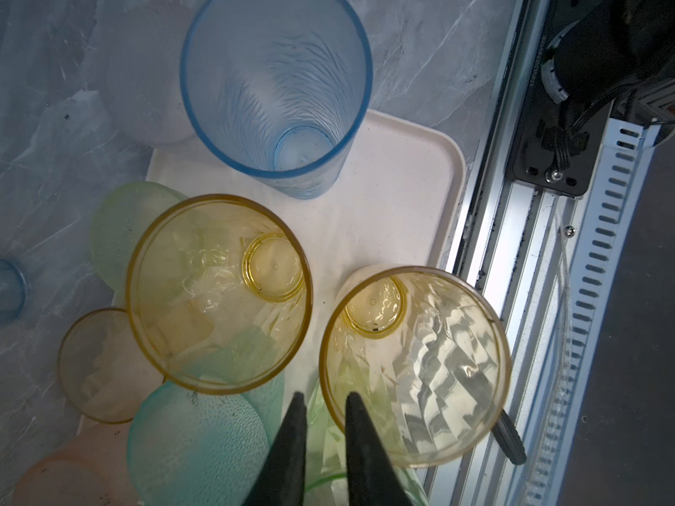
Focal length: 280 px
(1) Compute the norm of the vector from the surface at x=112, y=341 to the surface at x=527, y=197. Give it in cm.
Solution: 35.5 cm.
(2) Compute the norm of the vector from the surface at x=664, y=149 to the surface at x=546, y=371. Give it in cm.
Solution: 21.7 cm.
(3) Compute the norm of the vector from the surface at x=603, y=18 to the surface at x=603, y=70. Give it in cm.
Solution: 3.1 cm.
